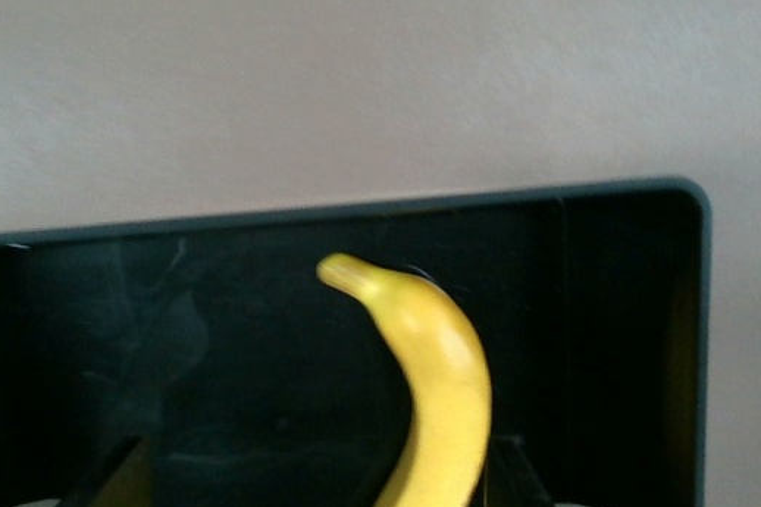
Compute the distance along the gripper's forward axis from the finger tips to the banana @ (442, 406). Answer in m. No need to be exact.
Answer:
0.09
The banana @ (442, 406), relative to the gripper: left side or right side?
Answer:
right
